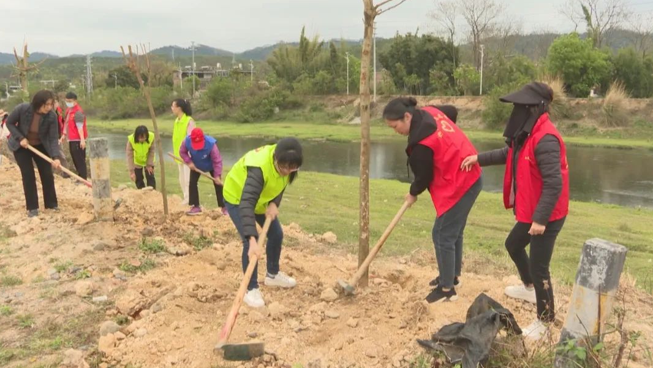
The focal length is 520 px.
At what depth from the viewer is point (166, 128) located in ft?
139

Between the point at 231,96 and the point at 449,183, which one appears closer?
the point at 449,183

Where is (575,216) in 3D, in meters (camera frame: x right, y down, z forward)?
(5.25, 0.68, 10.95)

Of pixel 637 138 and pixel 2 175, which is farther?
pixel 637 138

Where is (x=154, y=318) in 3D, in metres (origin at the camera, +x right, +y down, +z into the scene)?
(-1.26, 0.98, 3.79)

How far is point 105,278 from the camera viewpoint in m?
4.77

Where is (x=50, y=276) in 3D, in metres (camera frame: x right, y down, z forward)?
(-2.57, 0.86, 4.84)

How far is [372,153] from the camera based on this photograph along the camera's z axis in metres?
27.6

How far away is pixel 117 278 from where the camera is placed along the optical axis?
15.7 feet

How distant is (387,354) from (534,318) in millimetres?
1241

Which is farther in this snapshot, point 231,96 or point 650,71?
point 231,96

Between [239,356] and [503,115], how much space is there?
33232 millimetres

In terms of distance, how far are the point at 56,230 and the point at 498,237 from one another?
20.5 feet

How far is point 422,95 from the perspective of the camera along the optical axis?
42.9m

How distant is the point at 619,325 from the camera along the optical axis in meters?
2.71

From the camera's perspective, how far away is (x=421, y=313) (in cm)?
378

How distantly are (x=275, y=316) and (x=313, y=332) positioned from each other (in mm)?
372

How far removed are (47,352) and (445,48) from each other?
44.1 metres

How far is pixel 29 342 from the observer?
361cm

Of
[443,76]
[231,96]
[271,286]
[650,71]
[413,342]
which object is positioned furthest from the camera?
[231,96]

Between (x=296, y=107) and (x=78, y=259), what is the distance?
44.2 m

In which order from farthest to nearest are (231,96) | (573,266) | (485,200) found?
(231,96) → (485,200) → (573,266)

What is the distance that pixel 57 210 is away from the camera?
7120 millimetres
